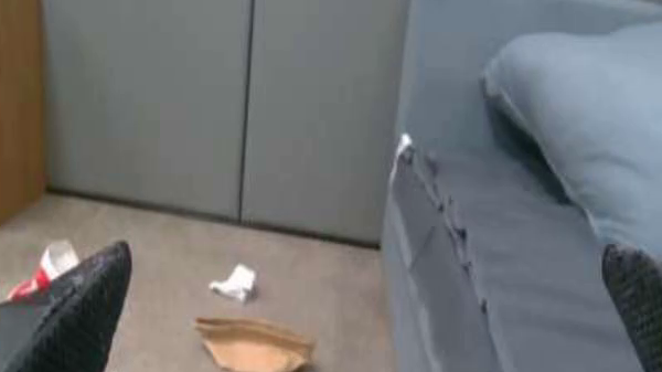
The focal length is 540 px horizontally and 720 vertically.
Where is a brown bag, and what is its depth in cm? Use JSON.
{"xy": [254, 348], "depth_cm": 96.9}
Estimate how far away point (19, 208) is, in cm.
132.7
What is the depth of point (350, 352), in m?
1.02
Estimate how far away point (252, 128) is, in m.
1.40
